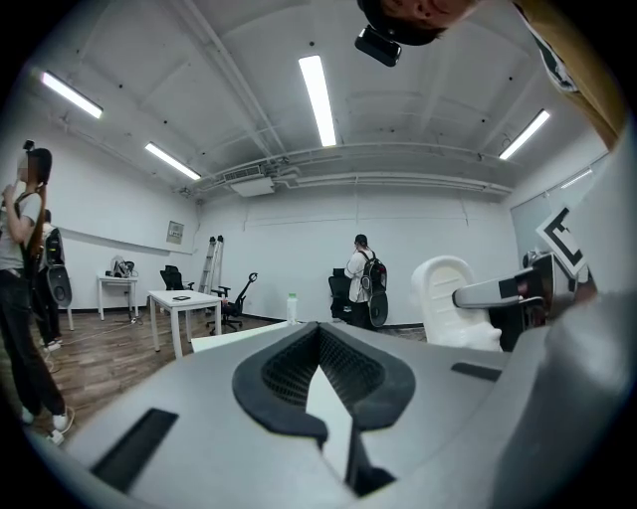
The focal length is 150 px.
Is the camera more than 0.07 m away from the point at pixel [451, 297]? Write 1 for yes and 0 for no.
1
Which object, the surface at [235, 158] or the surface at [179, 284], has more distance to the camera?
the surface at [235, 158]
Please determine how far apart the point at pixel [451, 297] and the surface at [219, 255] are. Give it in metres.
approximately 4.25 m
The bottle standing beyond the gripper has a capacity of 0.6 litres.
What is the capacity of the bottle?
The bottle's capacity is 0.6 litres.
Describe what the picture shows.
A wide fisheye view over a gripper with dark jaws shows a white room with several people, some wearing backpacks, along with white tables, chairs and a ladder.
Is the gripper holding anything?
No, the gripper does not appear to be holding anything.
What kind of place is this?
It is an indoor room with white walls, a wood-look floor and long ceiling lights.
